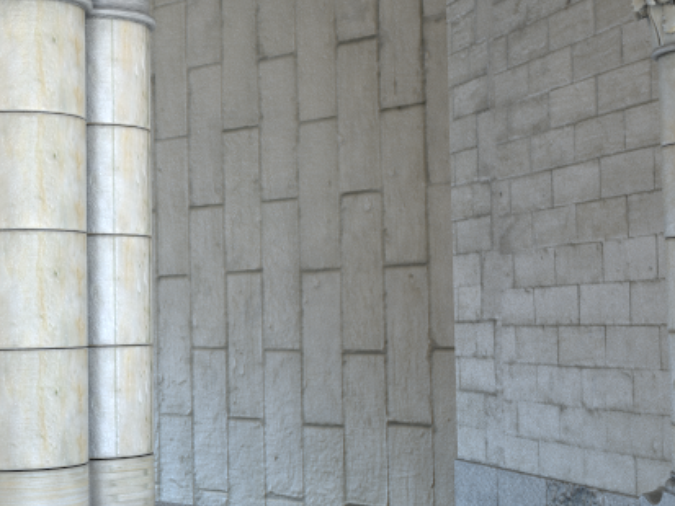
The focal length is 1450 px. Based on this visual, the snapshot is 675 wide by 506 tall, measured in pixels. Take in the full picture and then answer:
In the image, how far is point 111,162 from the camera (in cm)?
303

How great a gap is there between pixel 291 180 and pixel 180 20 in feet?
3.71

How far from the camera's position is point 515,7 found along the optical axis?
532 centimetres

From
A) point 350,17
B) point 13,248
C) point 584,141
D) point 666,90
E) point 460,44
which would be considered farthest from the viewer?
point 350,17

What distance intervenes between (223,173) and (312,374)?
110 cm

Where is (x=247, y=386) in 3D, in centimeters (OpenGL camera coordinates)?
(-42, -61, -671)

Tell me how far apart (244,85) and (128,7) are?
12.1 ft

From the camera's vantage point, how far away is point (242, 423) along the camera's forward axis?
6721 mm

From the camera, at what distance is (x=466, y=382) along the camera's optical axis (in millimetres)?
5770

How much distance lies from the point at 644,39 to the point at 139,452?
2240 millimetres

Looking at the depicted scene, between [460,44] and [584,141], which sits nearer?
[584,141]

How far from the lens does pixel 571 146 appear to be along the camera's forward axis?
492cm

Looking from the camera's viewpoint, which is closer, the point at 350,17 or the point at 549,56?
the point at 549,56

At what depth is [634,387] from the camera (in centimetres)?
453

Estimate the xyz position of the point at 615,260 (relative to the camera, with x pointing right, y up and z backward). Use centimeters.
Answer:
(89, -2, -464)

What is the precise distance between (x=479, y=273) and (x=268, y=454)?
5.04ft

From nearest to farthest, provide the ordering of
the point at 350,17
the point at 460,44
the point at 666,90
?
the point at 666,90
the point at 460,44
the point at 350,17

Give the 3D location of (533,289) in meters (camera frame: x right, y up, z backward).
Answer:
(0.70, -0.13, -5.20)

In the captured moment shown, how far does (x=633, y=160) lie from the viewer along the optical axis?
4.53 m

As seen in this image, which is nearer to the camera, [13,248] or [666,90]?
[13,248]

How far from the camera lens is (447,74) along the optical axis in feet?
19.5

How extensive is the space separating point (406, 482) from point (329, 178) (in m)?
1.36

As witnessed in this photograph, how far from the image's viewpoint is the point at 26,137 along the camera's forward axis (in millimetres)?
2818
